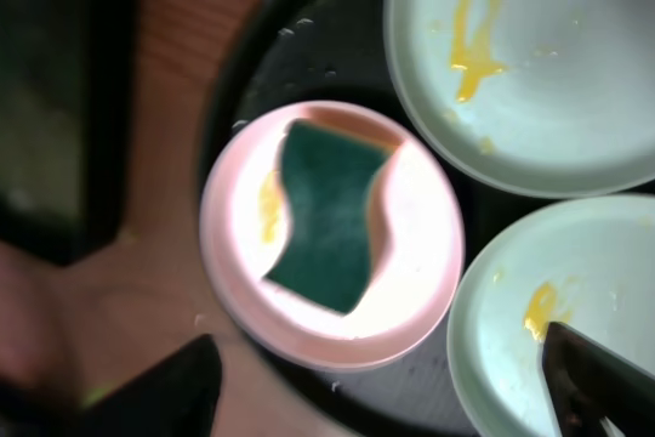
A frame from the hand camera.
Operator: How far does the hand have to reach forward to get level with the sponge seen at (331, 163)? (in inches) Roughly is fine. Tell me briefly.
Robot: 6 inches ahead.
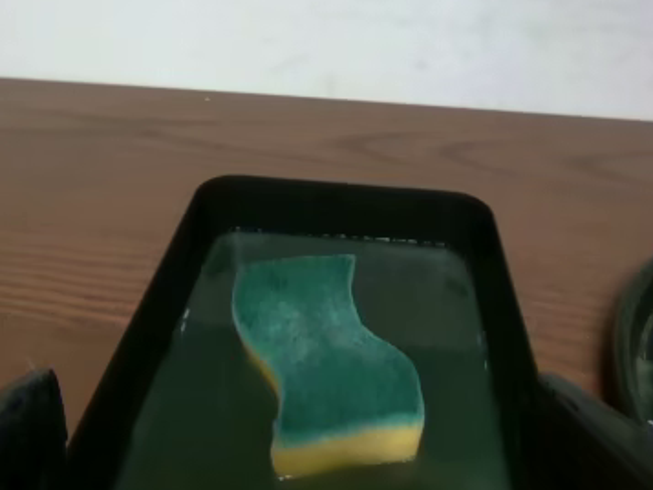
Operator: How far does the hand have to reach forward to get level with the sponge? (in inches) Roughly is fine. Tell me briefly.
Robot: 5 inches ahead.
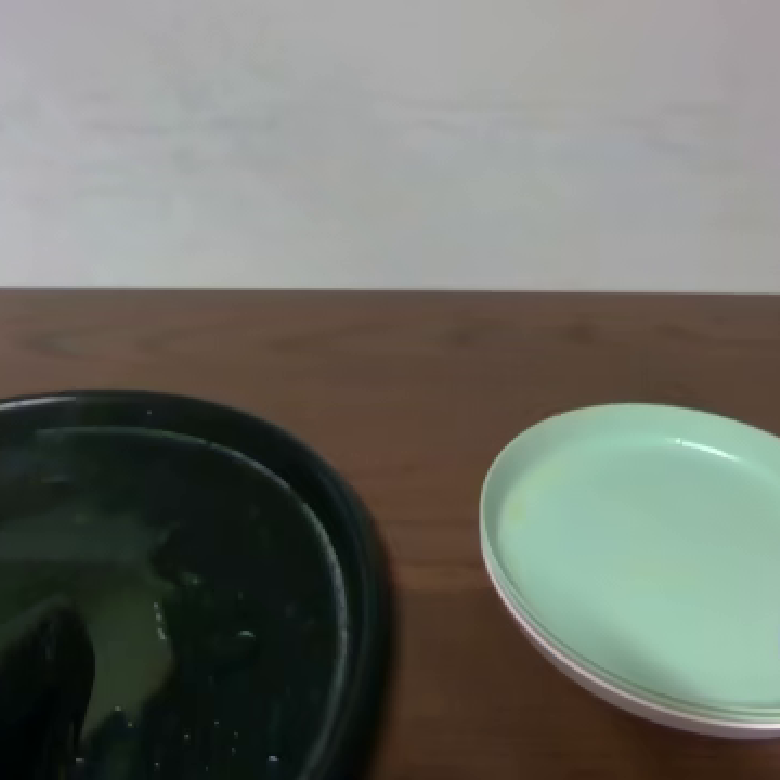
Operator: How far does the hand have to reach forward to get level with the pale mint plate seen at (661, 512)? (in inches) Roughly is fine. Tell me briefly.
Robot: 9 inches ahead.
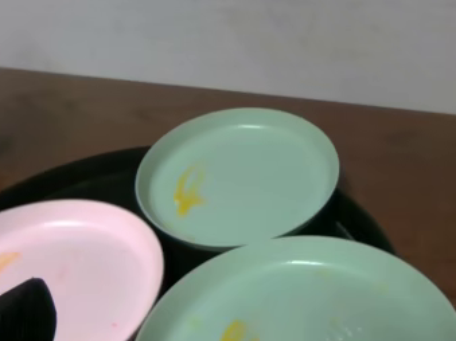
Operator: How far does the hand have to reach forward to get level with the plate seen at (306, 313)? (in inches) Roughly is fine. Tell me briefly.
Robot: 6 inches ahead.
